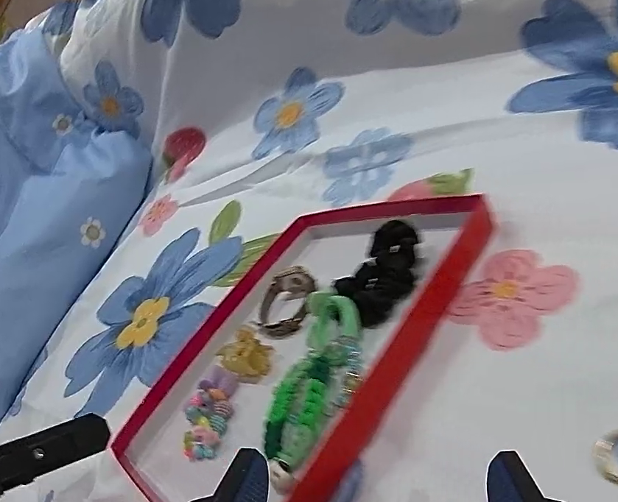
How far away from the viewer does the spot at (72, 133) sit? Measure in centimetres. 83 centimetres
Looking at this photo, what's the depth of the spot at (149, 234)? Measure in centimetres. 67 centimetres
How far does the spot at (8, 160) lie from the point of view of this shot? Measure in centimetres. 78 centimetres
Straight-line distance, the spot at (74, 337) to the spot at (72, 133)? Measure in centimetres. 46 centimetres
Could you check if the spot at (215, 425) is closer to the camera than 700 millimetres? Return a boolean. true
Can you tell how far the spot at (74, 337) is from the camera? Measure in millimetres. 586 millimetres
